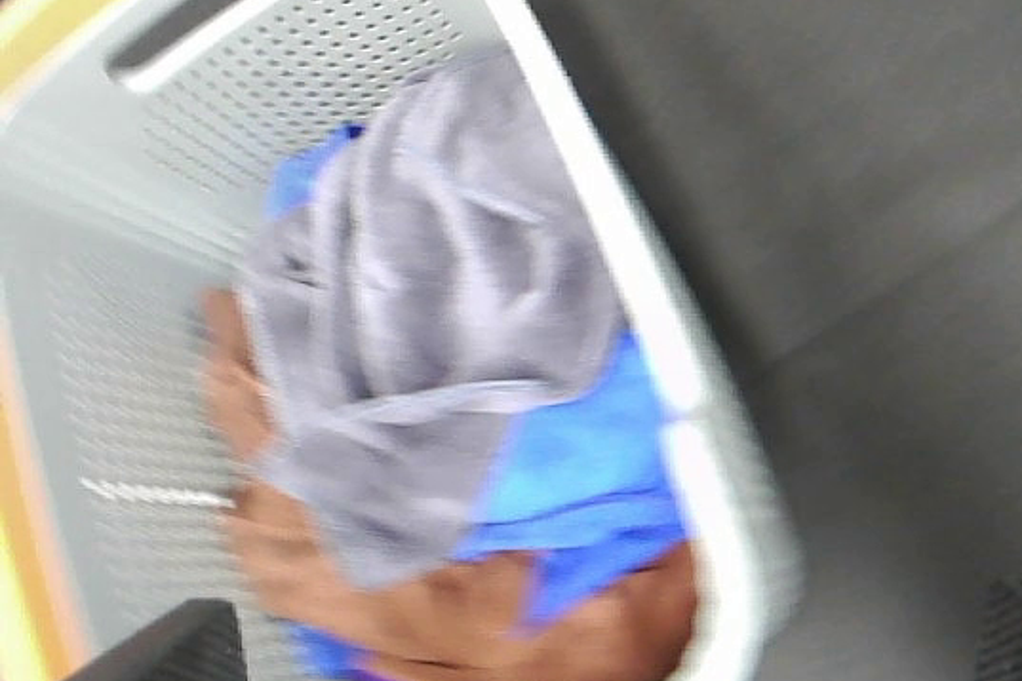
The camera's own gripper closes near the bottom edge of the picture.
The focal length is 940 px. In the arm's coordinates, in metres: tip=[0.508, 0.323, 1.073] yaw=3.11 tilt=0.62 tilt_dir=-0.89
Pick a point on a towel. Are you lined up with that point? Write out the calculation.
Towel: pixel (410, 318)
Where the gripper would land if it went straight down: (904, 548)
Error right in the picture ≈ -0.215 m
Error up in the picture ≈ 0.104 m
Picture right, in the arm's axes = (cos(yaw), sin(yaw)) = (cos(3.11), sin(3.11)) = (-1.000, 0.032)
Picture up, in the arm's axes = (-sin(yaw), cos(yaw)) = (-0.032, -1.000)
Move = error right * picture right + error up * picture up = -0.215 * (-1.000, 0.032) + 0.104 * (-0.032, -1.000) = (0.212, -0.111) m
Target = tip + move = (0.508, 0.323) + (0.212, -0.111) = (0.720, 0.212) m
Distance to move = sqrt(0.212^2 + (-0.111)^2) = 0.239 m
Lined up (within 0.02 m)? 0.239 >= 0.02, so no
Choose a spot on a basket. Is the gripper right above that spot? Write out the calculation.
Basket: pixel (733, 546)
Where the gripper would land if it went straight down: (904, 548)
Error right in the picture ≈ -0.023 m
Error up in the picture ≈ 0.007 m
Picture right, in the arm's axes = (cos(yaw), sin(yaw)) = (cos(3.11), sin(3.11)) = (-1.000, 0.032)
Picture up, in the arm's axes = (-sin(yaw), cos(yaw)) = (-0.032, -1.000)
Move = error right * picture right + error up * picture up = -0.023 * (-1.000, 0.032) + 0.007 * (-0.032, -1.000) = (0.023, -0.008) m
Target = tip + move = (0.508, 0.323) + (0.023, -0.008) = (0.531, 0.315) m
Distance to move = sqrt(0.023^2 + (-0.008)^2) = 0.024 m
Lined up (within 0.02 m)? 0.024 >= 0.02, so no
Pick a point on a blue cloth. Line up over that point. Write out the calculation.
Blue cloth: pixel (581, 461)
Where the gripper would land if it went straight down: (904, 548)
Error right in the picture ≈ -0.133 m
Error up in the picture ≈ 0.037 m
Picture right, in the arm's axes = (cos(yaw), sin(yaw)) = (cos(3.11), sin(3.11)) = (-1.000, 0.032)
Picture up, in the arm's axes = (-sin(yaw), cos(yaw)) = (-0.032, -1.000)
Move = error right * picture right + error up * picture up = -0.133 * (-1.000, 0.032) + 0.037 * (-0.032, -1.000) = (0.132, -0.041) m
Target = tip + move = (0.508, 0.323) + (0.132, -0.041) = (0.640, 0.282) m
Distance to move = sqrt(0.132^2 + (-0.041)^2) = 0.138 m
Lined up before the move (within 0.02 m)? 0.138 >= 0.02, so no
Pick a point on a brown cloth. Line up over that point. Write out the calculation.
Brown cloth: pixel (497, 643)
Where the gripper would land if it went straight down: (904, 548)
Error right in the picture ≈ -0.164 m
Error up in the picture ≈ -0.045 m
Picture right, in the arm's axes = (cos(yaw), sin(yaw)) = (cos(3.11), sin(3.11)) = (-1.000, 0.032)
Picture up, in the arm's axes = (-sin(yaw), cos(yaw)) = (-0.032, -1.000)
Move = error right * picture right + error up * picture up = -0.164 * (-1.000, 0.032) + (-0.045) * (-0.032, -1.000) = (0.165, 0.040) m
Target = tip + move = (0.508, 0.323) + (0.165, 0.040) = (0.673, 0.363) m
Distance to move = sqrt(0.165^2 + 0.040^2) = 0.170 m
Lined up before the move (within 0.02 m)? 0.170 >= 0.02, so no
